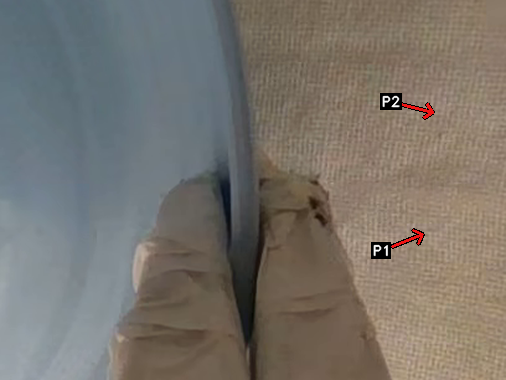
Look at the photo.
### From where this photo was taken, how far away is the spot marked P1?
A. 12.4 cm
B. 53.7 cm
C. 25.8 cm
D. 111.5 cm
A

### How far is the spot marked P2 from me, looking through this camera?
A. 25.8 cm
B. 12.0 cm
B

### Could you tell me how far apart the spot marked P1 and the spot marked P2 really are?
1.8 cm

